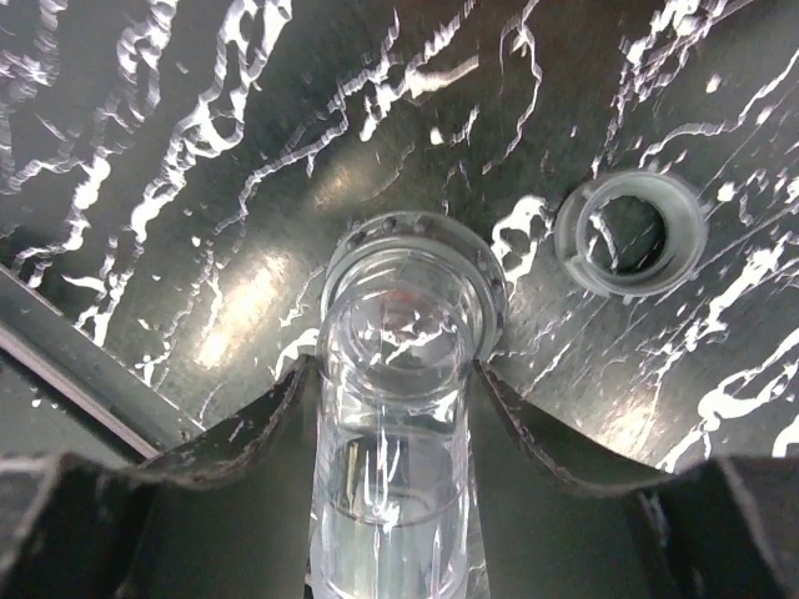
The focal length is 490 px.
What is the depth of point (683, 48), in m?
0.218
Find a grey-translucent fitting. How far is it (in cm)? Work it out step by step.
Location: (672, 199)
Edge pixels: (630, 171), (630, 296)
Apparent span = 296 − 171 = 125 px
True span ≈ 5.1 cm
Depth = focal length × true span ÷ apparent span = 490 × 5.1 ÷ 125 = 20.0 cm
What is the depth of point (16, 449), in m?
0.275
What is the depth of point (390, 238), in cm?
15.4
